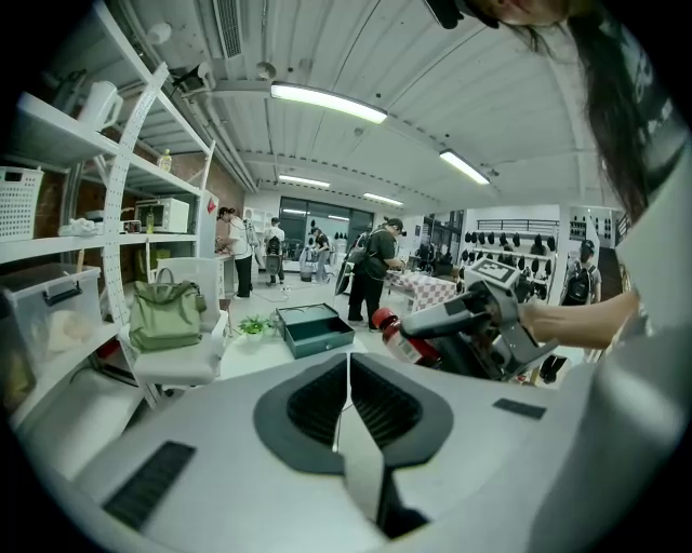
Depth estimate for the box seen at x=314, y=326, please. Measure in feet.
2.1 feet
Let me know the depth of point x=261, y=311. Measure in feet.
7.0 feet
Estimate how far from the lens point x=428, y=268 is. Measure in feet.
14.9 feet
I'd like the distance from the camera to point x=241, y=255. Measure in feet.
7.5 feet
